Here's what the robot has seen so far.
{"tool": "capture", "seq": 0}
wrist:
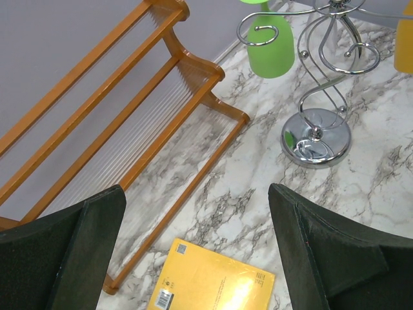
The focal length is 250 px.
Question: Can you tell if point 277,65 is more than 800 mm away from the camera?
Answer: No.

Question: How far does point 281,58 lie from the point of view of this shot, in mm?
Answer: 422

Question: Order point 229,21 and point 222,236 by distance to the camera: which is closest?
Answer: point 222,236

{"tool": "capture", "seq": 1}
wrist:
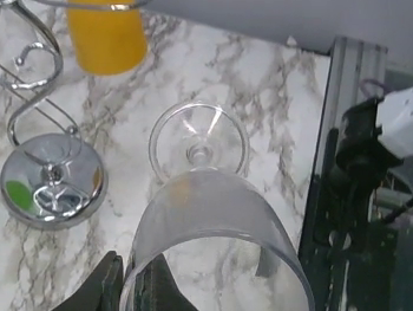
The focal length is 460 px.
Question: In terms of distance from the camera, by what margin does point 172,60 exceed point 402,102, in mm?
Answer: 239

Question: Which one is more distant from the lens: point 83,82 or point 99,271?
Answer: point 83,82

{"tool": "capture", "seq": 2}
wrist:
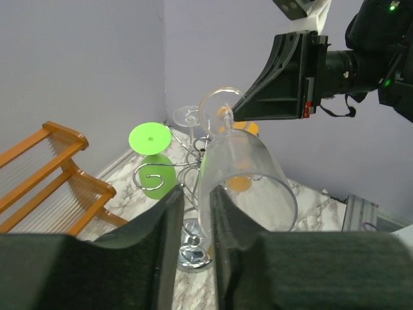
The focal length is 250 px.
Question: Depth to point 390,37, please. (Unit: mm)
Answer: 286

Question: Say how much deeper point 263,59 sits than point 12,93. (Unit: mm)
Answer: 226

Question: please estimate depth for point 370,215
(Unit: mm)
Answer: 790

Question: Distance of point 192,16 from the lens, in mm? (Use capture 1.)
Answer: 887

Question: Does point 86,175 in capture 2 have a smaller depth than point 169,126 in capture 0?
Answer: No.

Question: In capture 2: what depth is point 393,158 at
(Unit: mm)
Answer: 704

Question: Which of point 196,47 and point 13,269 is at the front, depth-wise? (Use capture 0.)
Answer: point 13,269

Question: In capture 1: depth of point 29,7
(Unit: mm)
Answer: 818

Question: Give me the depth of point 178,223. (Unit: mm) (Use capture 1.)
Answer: 136

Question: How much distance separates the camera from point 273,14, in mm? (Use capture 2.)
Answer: 649

